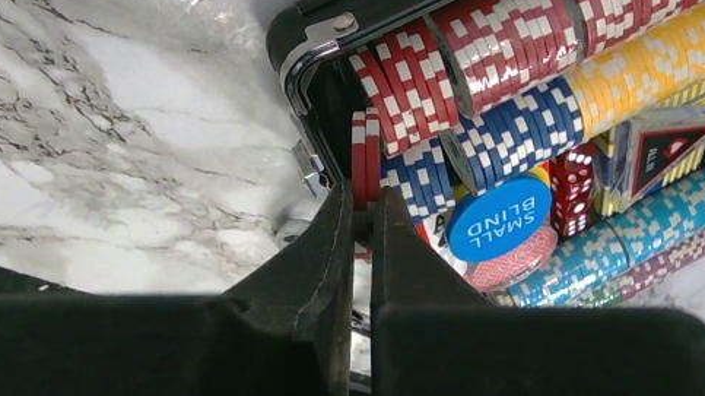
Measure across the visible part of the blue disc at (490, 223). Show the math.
Actual span: about 4.9 cm
Edge pixels: (449, 241), (550, 199)
Apparent span = sqrt((550 - 449)^2 + (241 - 199)^2) = 109 px
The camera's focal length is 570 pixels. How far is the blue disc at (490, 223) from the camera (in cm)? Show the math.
Distance from the camera = focal length * actual span / apparent span = 570 * 4.9 / 109 = 25.6 cm
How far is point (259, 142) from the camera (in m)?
0.21
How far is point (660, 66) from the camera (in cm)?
20.9
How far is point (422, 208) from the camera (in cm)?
20.2
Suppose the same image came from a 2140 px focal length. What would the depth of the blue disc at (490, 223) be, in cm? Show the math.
Distance from the camera = focal length * actual span / apparent span = 2140 * 4.9 / 109 = 96.2 cm
